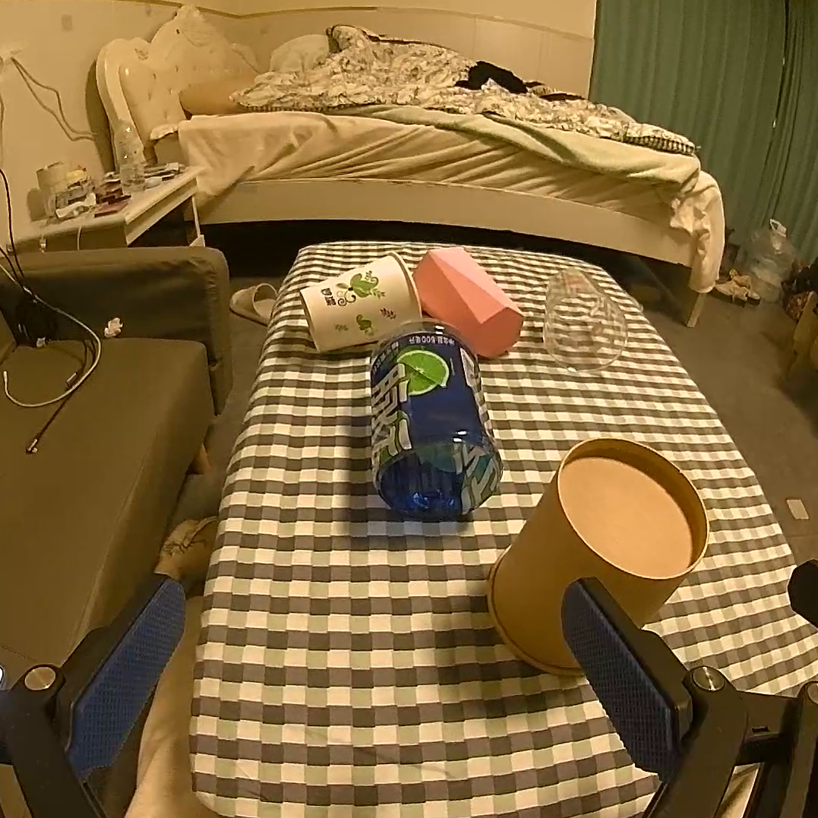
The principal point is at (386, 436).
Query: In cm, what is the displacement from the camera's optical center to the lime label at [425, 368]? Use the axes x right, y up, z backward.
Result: 3.0, 4.4, -25.8
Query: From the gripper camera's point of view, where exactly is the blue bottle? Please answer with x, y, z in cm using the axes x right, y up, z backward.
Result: 3.3, -0.8, -23.2
